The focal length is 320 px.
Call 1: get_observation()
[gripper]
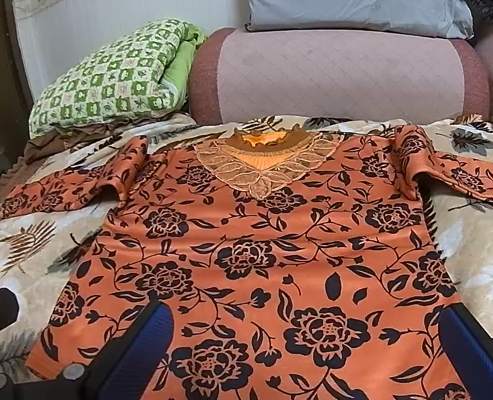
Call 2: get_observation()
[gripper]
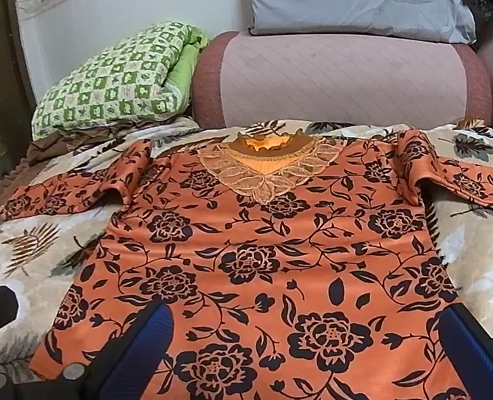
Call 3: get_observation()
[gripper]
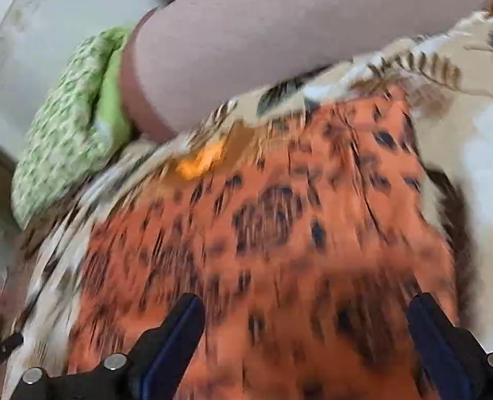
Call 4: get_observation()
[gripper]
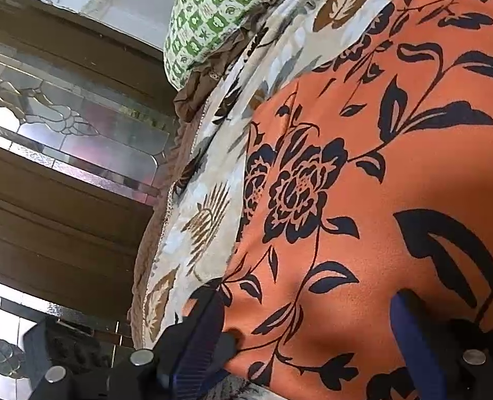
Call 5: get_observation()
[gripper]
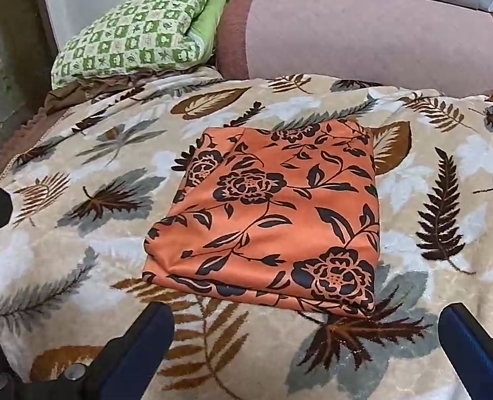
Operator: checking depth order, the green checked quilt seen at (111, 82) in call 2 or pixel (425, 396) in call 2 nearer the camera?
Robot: Pixel (425, 396) in call 2
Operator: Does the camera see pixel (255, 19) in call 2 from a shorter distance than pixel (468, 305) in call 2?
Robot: No
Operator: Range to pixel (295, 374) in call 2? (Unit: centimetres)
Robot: 26.2 centimetres
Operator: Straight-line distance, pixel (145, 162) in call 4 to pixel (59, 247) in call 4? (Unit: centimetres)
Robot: 44.4 centimetres
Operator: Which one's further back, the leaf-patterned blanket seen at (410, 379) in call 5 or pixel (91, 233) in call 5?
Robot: Pixel (91, 233) in call 5
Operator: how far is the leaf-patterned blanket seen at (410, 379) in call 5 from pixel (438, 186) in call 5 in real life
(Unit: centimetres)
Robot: 28.7 centimetres
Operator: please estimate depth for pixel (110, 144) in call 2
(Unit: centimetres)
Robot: 73.6 centimetres
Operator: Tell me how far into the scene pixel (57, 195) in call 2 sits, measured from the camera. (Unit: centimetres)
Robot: 59.2 centimetres
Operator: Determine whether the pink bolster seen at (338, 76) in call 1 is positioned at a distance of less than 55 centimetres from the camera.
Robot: No
